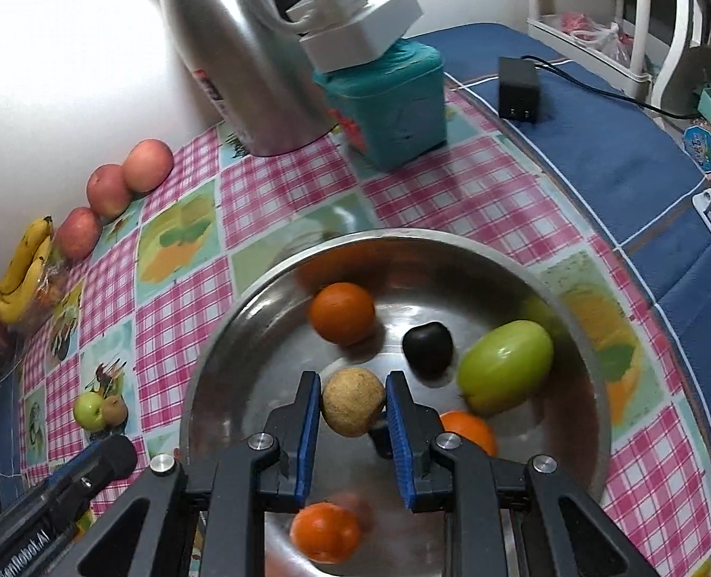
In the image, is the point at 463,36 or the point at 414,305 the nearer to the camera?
the point at 414,305

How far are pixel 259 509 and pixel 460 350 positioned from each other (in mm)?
142

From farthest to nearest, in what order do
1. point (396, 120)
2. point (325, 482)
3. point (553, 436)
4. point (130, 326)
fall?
point (130, 326)
point (396, 120)
point (325, 482)
point (553, 436)

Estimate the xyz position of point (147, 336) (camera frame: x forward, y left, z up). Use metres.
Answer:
(0.249, 0.190, -0.042)

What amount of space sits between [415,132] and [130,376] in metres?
0.32

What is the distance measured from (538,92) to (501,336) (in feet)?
0.71

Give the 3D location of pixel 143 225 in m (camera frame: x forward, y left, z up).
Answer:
(0.326, 0.257, 0.079)

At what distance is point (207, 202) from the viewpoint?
0.976 ft

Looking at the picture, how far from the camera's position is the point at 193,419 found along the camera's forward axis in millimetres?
168

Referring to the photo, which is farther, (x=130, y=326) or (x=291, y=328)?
(x=130, y=326)

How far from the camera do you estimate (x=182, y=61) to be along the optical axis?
293 mm

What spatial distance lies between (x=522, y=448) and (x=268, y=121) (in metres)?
0.32

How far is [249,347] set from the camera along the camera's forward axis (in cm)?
19.5

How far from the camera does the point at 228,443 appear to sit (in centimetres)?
17.6

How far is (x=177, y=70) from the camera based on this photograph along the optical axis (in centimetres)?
30.1

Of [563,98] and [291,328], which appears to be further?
[563,98]

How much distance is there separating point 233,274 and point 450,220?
17.1 cm

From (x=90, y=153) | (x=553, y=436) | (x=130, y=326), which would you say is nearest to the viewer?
(x=553, y=436)

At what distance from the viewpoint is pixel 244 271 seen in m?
0.24

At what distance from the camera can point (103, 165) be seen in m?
0.33

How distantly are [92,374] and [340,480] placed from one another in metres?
0.30

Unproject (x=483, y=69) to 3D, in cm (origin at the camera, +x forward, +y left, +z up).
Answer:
(28.8, -14.8, 25.4)

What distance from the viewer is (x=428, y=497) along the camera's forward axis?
0.07m
